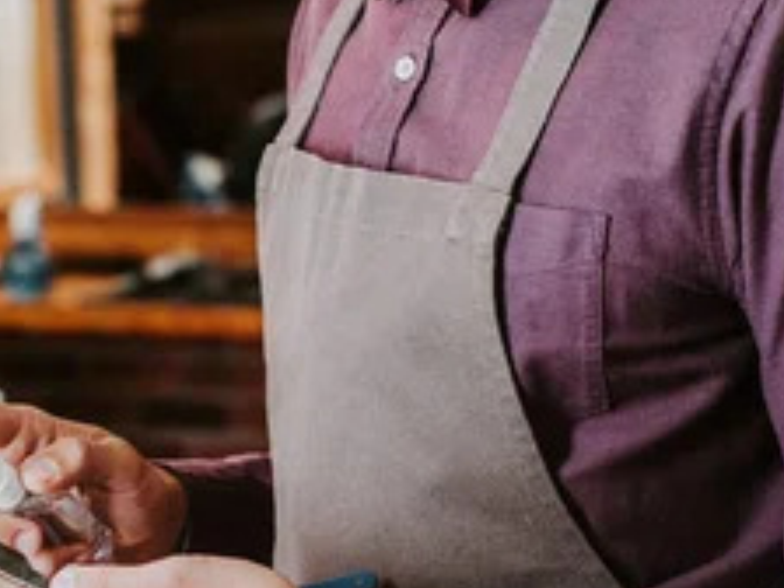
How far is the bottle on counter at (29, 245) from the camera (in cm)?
448.4
